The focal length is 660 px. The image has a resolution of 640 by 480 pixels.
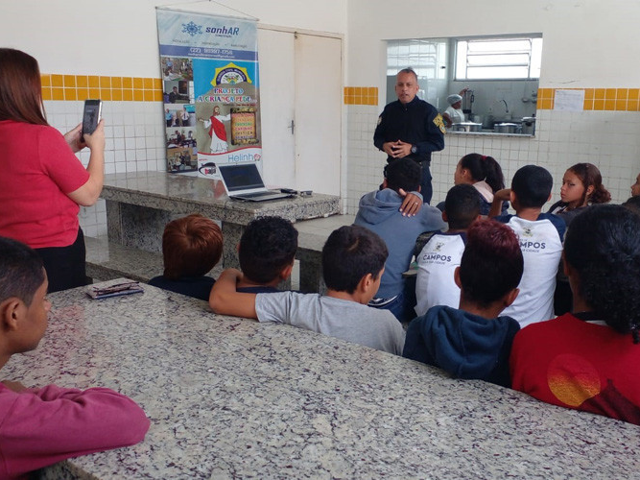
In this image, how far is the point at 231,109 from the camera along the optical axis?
6903 millimetres

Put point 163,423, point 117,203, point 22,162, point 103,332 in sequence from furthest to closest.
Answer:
point 117,203
point 22,162
point 103,332
point 163,423

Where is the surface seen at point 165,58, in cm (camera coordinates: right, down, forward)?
(-143, -169, 617)

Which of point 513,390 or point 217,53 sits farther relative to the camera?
point 217,53

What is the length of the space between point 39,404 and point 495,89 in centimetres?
944

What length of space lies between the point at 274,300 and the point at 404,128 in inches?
148

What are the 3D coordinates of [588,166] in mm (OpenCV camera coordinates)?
(1534, -419, 3785)

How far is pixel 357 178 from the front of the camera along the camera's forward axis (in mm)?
8482

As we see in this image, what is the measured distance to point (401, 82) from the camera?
5438mm

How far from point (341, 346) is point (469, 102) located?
8794 millimetres

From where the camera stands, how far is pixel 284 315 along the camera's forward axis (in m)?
2.04

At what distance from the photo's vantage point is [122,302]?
217cm

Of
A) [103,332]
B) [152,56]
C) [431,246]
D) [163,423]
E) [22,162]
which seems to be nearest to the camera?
[163,423]

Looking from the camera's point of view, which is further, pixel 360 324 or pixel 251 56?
pixel 251 56

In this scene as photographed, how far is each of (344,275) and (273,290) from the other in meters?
0.28

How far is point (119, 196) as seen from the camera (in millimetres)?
4440

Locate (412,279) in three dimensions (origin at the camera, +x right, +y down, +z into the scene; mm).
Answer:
(484, 209, 3484)

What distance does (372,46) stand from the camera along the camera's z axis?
7.99 metres

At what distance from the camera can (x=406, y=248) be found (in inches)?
136

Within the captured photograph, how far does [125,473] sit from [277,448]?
10.8 inches

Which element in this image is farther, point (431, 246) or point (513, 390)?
point (431, 246)

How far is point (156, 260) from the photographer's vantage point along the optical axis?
428 centimetres

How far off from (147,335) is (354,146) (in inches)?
267
